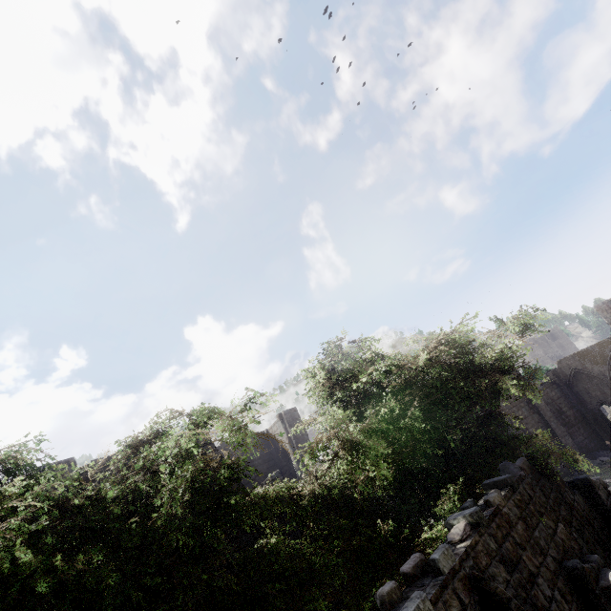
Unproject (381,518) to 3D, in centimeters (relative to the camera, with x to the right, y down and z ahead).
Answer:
(286, 805, 1152)

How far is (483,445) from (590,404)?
112 ft

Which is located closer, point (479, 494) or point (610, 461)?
point (479, 494)

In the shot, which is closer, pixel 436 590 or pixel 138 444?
pixel 436 590

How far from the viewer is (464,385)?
10.1 meters

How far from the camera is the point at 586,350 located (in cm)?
3438

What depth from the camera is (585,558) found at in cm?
809

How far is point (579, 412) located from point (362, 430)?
38.9 m

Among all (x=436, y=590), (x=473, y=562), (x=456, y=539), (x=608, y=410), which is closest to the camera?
(x=436, y=590)

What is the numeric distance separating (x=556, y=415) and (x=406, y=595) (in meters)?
38.6

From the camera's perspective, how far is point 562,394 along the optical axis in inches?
1369

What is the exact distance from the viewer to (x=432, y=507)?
1016 centimetres

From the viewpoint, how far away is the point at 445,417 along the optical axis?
34.8ft

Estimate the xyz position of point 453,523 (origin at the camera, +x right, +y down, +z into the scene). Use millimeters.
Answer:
(3388, 4979, 6973)

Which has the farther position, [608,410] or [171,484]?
[608,410]

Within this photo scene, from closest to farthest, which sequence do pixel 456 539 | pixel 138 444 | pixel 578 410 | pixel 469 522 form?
pixel 456 539
pixel 469 522
pixel 138 444
pixel 578 410

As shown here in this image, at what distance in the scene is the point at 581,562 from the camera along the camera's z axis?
7.98m

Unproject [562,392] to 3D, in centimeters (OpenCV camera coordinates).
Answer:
(2940, 998, 3491)

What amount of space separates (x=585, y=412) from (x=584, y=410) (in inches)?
12.6

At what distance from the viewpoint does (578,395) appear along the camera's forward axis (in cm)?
3453

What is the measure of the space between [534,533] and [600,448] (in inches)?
1433

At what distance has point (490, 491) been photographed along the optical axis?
28.5 feet

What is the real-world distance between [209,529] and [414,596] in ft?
14.7
